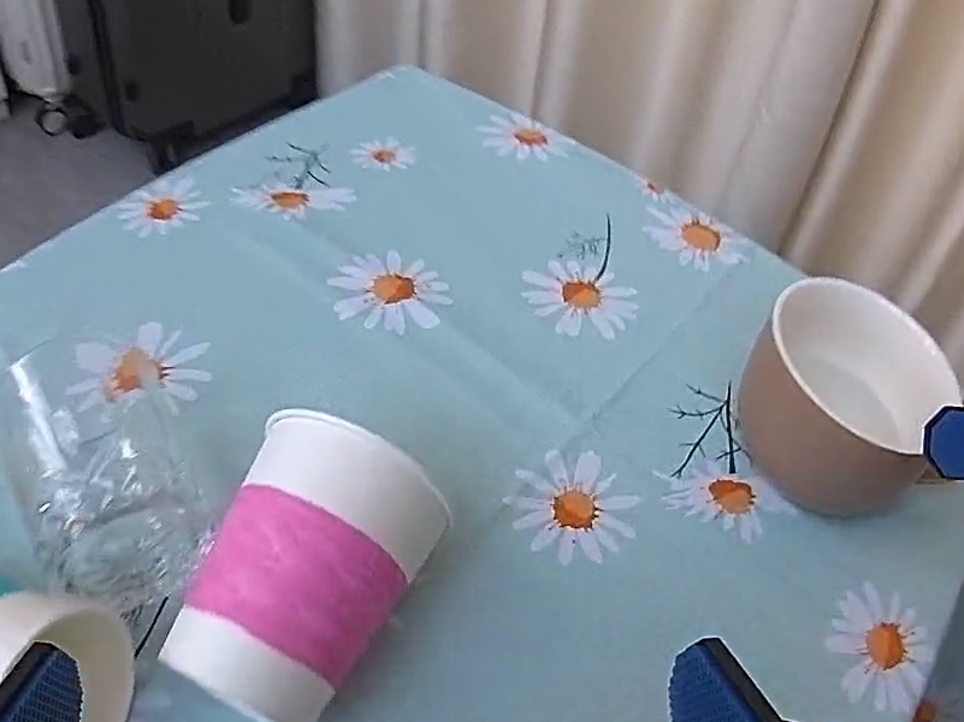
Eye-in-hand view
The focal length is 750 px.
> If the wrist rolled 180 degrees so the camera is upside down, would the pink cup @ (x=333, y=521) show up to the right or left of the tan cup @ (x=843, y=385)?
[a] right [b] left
a
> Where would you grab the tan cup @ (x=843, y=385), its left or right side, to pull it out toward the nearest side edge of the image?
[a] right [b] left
a
